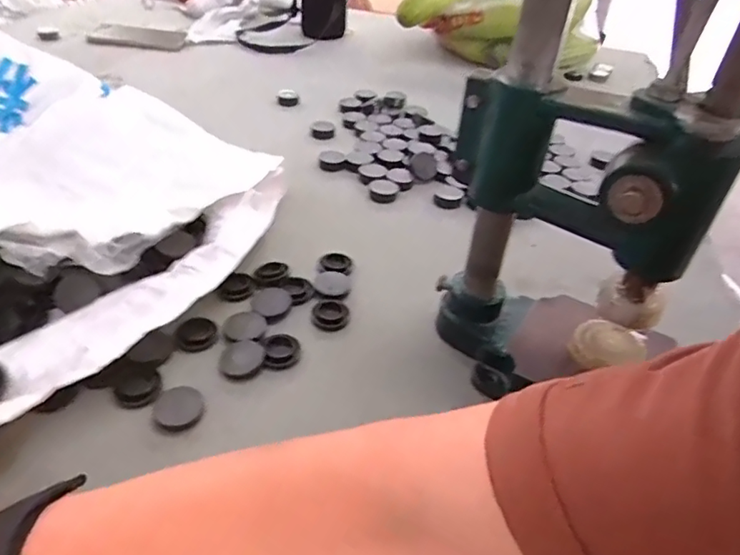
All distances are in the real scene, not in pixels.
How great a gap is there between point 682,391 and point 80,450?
0.329 m

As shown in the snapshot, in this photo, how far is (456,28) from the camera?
105.0cm

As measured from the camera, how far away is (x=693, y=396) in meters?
0.172

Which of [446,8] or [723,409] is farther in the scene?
[446,8]

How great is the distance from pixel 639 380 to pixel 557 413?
0.029 m

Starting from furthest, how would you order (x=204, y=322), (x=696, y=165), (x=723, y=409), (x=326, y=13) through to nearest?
(x=326, y=13) > (x=204, y=322) > (x=696, y=165) > (x=723, y=409)

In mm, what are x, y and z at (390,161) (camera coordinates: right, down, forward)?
(25, -146, 689)

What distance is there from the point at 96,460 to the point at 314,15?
1.049m

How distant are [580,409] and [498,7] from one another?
3.312 ft

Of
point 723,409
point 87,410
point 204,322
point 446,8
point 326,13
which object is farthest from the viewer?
point 326,13

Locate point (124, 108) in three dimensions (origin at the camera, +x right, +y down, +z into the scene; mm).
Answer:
(-261, -180, 582)

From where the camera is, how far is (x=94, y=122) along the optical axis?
0.569m

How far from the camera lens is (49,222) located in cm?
49.7

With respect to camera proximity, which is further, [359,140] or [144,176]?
[359,140]

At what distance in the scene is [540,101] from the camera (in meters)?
0.316

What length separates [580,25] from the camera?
107.6cm

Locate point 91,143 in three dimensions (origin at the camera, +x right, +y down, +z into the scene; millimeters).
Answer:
(-283, -136, 555)

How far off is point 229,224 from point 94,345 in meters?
0.155

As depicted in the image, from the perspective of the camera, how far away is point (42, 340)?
37.3cm

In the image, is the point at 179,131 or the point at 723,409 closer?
the point at 723,409

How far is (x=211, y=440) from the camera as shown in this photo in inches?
14.07

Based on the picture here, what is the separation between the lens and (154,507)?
224 millimetres

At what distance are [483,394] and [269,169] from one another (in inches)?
12.74
